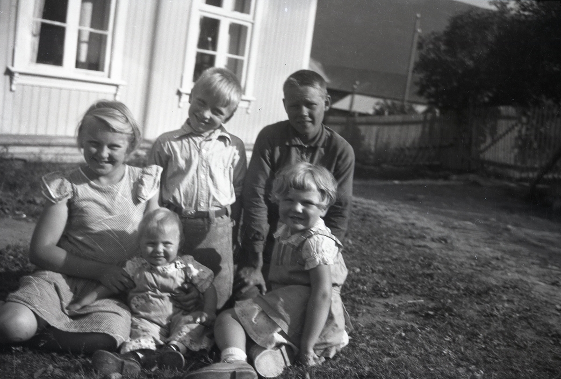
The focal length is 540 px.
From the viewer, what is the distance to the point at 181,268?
8.78 feet

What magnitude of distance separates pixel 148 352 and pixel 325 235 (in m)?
0.98

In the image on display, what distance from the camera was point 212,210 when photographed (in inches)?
116

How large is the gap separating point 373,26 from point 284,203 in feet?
14.8

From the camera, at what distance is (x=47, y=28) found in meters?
6.03

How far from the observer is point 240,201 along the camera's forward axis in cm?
320

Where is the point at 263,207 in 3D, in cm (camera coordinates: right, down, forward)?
(-10, 10, 310)

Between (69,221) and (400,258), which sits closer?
(69,221)

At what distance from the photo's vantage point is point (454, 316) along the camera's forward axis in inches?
137

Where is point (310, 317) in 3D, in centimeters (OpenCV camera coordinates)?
(14, 60, 250)

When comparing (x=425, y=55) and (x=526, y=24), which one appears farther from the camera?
(x=425, y=55)

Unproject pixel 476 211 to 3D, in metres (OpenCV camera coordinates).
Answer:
(2.80, 0.31, 7.69)

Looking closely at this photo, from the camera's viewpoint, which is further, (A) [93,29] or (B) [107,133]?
(A) [93,29]

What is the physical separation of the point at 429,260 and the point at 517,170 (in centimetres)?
654

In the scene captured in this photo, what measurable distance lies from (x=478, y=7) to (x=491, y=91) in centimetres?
256

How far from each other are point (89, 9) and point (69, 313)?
4.73 metres

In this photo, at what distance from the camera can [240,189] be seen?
318 centimetres

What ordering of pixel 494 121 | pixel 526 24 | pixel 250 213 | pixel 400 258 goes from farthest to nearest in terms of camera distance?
1. pixel 494 121
2. pixel 526 24
3. pixel 400 258
4. pixel 250 213

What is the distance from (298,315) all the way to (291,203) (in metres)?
0.54

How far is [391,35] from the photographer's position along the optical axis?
547 inches

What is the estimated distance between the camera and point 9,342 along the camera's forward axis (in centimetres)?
236

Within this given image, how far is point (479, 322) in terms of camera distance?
134 inches

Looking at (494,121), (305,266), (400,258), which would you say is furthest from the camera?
(494,121)
